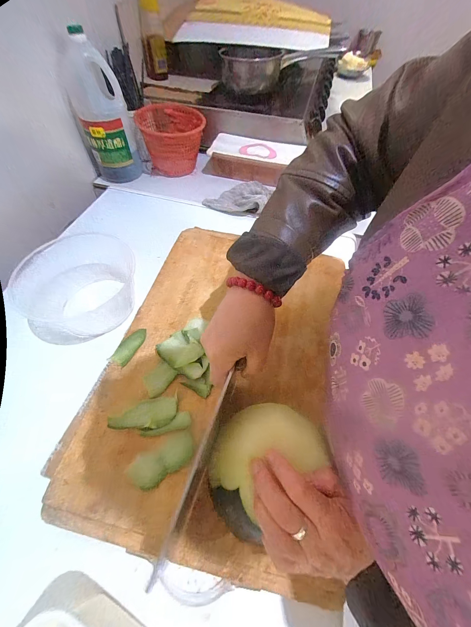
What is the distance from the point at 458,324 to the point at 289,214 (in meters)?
0.173

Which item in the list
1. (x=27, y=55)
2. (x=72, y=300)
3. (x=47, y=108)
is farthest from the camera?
(x=47, y=108)

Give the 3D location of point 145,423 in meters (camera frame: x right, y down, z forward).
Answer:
(-0.113, 0.138, 0.309)

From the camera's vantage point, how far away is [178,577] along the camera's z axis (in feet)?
0.866

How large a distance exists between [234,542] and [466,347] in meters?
0.282

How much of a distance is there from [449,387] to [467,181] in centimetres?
11.1

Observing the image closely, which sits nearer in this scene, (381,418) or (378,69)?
(381,418)

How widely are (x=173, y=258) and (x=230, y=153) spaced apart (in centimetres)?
42.5

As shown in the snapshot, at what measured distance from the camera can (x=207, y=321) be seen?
1.289 feet

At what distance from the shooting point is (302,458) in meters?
0.240

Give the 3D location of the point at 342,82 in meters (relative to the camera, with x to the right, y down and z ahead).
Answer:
(0.521, -1.127, 1.202)

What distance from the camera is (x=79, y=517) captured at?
0.261 m

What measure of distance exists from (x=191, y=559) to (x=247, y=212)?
613 millimetres

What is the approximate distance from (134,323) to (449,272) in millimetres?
376

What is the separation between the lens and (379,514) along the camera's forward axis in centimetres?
15.5

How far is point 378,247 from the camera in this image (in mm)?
181

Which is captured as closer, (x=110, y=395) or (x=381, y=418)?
(x=381, y=418)

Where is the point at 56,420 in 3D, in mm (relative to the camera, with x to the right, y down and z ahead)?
(-389, 232, 536)

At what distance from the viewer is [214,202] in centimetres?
62.6

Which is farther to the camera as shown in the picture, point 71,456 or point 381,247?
point 71,456

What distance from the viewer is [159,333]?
381mm

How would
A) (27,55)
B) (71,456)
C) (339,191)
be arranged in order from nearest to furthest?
(339,191), (71,456), (27,55)

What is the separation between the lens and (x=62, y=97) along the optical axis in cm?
59.1
